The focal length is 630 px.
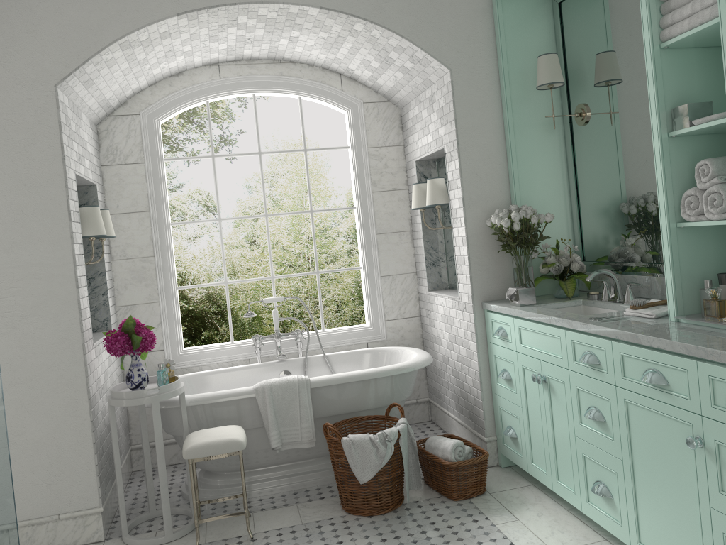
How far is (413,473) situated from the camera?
400 centimetres

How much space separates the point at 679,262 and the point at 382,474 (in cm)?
205

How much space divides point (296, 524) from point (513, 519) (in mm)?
1275

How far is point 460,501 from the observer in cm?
385

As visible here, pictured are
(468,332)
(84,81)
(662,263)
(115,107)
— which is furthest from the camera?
(115,107)

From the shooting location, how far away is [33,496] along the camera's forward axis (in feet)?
12.2

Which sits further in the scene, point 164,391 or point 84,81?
point 84,81

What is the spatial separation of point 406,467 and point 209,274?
689 centimetres

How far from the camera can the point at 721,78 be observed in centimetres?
295

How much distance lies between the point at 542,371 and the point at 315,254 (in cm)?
234

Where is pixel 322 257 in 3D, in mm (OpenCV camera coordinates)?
(-668, 186, 10469)

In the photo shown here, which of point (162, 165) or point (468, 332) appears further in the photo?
point (162, 165)

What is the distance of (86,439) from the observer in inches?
149

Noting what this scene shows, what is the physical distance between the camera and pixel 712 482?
2.37 metres

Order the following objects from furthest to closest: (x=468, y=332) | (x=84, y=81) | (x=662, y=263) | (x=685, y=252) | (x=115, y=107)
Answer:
(x=115, y=107) > (x=468, y=332) > (x=84, y=81) > (x=662, y=263) > (x=685, y=252)

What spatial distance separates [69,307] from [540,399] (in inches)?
112

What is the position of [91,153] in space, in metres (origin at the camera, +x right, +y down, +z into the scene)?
(-1.99, -0.68, 4.62)

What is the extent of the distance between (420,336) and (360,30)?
2.60 metres

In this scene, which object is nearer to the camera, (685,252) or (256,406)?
(685,252)

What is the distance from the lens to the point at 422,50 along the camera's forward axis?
425 cm

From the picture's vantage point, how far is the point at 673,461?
258 cm

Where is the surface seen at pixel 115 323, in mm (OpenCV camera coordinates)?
(-1919, 604, 4878)

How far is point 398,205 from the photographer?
17.9ft
